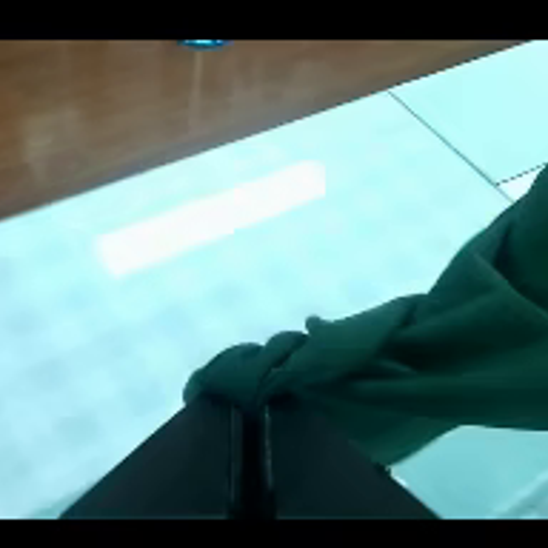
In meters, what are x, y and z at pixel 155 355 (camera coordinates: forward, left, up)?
(0.775, 0.135, -0.093)

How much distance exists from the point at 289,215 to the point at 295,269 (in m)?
0.098

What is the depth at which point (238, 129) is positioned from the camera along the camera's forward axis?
1.060 metres

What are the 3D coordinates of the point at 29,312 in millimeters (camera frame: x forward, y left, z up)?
(783, 281, -44)

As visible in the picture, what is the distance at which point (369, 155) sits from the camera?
1.065 metres

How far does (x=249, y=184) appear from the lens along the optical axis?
0.979 metres

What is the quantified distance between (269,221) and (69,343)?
0.322 m

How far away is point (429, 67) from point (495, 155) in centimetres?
24.8

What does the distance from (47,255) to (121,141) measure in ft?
0.802

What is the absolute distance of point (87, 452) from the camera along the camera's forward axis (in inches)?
27.13

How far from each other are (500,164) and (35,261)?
724mm

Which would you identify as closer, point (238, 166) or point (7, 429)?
point (7, 429)

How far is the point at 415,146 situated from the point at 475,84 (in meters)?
0.237

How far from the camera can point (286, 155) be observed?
1.032 metres

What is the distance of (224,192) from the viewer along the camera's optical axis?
0.960 m

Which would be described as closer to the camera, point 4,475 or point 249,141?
point 4,475

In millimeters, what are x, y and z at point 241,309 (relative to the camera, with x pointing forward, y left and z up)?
(837, 40, -44)

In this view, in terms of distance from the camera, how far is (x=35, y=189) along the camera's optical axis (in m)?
0.913

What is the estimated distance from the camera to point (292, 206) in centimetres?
96.6

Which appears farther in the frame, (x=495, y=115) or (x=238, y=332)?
(x=495, y=115)

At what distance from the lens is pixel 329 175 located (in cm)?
102.1
